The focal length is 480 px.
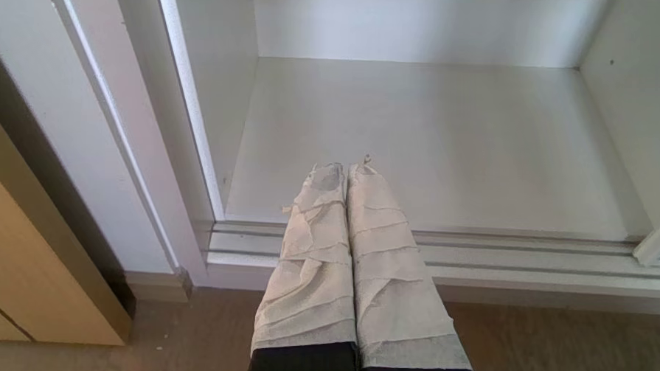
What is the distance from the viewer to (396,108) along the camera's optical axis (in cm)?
103.8

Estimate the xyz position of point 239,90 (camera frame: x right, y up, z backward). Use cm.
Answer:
(-17.0, 17.8, -90.0)

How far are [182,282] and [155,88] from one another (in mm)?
366

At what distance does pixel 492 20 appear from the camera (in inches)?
41.94

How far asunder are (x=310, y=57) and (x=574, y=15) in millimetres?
568

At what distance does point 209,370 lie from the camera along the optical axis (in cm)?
71.5

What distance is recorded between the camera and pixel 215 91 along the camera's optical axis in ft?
2.373

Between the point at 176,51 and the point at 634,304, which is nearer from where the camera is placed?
the point at 176,51

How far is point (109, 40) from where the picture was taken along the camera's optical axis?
42.3 centimetres

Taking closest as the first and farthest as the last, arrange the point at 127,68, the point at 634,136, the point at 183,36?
1. the point at 127,68
2. the point at 183,36
3. the point at 634,136

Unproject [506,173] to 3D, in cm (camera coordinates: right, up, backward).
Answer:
(32.8, 2.1, -92.8)

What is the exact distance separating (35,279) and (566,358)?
773 mm

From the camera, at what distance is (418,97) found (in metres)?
1.062

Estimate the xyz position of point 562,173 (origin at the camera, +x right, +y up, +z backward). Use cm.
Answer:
(43.3, 2.1, -93.5)

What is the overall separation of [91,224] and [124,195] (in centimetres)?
9.4

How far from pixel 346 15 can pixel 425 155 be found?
0.360 m

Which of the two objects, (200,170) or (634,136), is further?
(634,136)

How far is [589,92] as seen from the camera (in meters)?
1.097

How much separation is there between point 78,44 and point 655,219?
2.854ft

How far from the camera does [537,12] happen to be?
1053 millimetres

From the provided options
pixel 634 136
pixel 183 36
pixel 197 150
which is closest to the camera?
pixel 183 36

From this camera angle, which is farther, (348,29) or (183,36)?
(348,29)

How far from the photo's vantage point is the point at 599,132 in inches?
40.16
